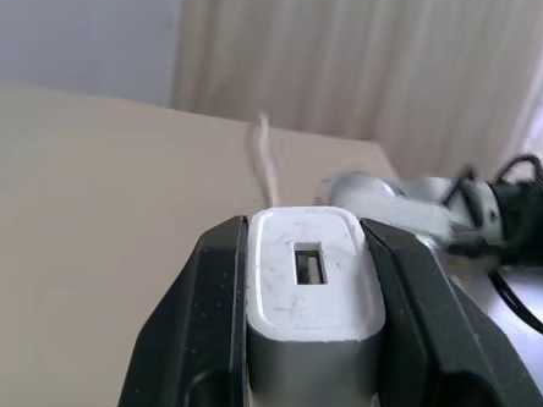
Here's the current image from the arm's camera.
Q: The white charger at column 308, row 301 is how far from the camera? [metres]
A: 0.076m
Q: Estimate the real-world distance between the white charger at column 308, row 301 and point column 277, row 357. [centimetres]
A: 1.0cm
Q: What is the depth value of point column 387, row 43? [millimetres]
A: 1448mm
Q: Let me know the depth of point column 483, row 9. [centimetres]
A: 138.8cm
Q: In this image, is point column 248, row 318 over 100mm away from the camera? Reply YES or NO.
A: NO
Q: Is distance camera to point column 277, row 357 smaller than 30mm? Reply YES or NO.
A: NO
